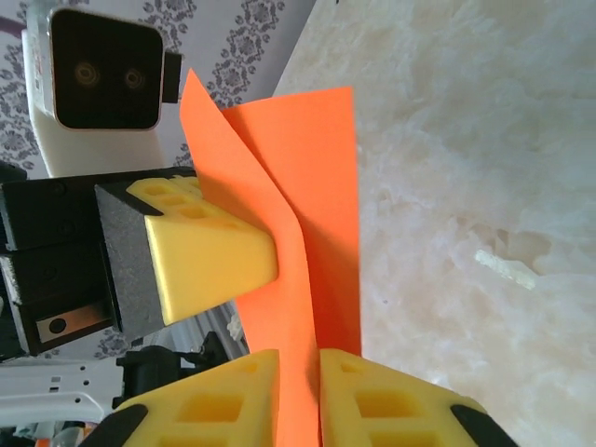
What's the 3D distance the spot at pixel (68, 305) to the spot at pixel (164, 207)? 60mm
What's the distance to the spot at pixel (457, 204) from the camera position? 316mm
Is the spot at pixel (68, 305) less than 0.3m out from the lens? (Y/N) Y
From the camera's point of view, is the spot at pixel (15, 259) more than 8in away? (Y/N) N
